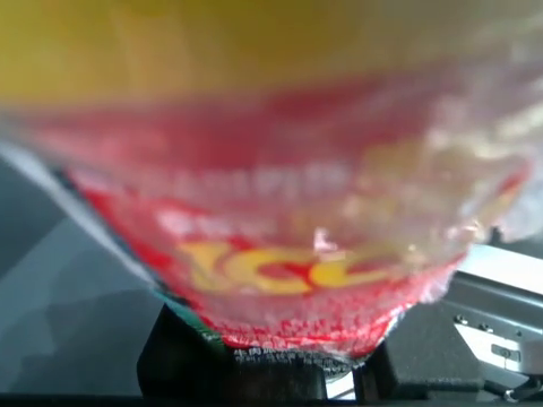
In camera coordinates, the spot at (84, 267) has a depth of 9 in.
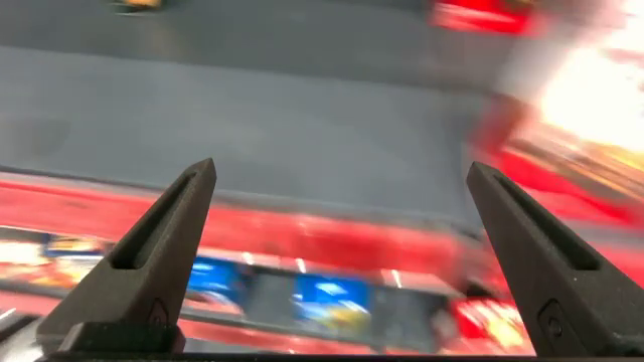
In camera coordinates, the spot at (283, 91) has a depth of 12 in.
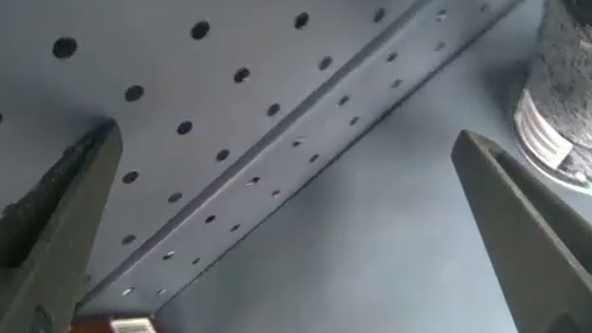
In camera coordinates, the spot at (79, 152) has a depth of 4 in.
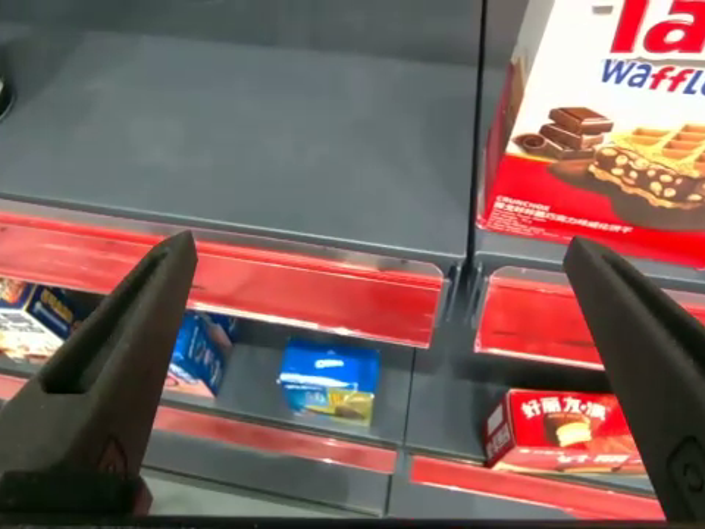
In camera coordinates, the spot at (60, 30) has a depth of 12 in.
